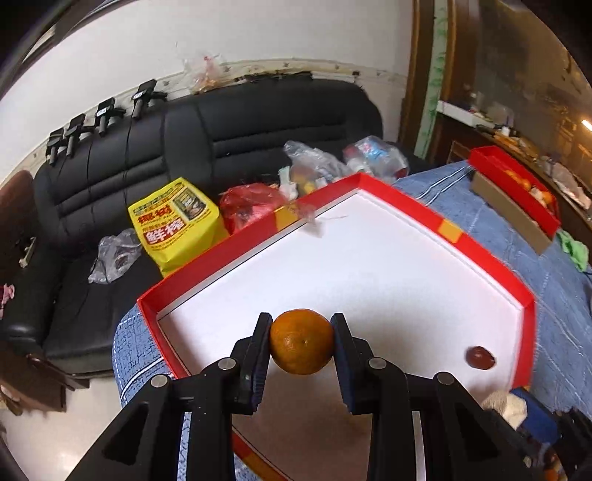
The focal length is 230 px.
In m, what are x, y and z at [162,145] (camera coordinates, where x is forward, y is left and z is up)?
(0.692, 0.530, 0.461)

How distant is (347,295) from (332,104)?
105.0 cm

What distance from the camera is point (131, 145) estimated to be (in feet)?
2.080

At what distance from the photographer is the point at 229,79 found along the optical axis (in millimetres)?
779

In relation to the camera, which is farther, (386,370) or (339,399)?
(339,399)

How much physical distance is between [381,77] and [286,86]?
713mm

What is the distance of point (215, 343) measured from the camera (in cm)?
13.7

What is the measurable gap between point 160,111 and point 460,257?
1054 millimetres

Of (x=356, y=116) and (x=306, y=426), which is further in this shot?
(x=356, y=116)

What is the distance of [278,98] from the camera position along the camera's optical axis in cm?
79.0

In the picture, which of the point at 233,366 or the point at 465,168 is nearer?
the point at 233,366

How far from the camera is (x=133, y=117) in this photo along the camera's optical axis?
0.604 meters

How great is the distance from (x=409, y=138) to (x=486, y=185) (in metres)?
1.056

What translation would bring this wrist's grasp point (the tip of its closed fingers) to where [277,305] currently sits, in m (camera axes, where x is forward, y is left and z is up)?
(0.030, 0.014, 0.005)

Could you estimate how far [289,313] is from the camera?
0.109 m

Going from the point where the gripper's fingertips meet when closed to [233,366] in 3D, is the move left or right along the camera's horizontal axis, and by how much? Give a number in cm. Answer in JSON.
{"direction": "left", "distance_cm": 2.4}

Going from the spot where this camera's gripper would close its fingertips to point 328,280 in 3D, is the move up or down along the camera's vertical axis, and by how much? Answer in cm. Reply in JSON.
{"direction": "up", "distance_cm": 2.1}

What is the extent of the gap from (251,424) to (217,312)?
3.16 inches

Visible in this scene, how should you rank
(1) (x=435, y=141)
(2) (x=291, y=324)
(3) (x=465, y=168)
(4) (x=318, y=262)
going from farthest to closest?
(1) (x=435, y=141)
(3) (x=465, y=168)
(4) (x=318, y=262)
(2) (x=291, y=324)

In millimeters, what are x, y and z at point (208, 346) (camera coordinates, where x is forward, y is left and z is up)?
(136, 59, -55)

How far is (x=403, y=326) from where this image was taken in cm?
15.4

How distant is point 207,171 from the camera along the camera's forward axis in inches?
31.80

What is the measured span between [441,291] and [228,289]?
7.19 inches

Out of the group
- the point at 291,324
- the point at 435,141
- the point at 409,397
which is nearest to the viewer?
the point at 409,397

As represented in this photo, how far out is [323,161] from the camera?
0.731m

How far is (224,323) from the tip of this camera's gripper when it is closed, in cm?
5.3

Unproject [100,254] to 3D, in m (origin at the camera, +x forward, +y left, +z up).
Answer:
(0.649, 0.774, 0.031)
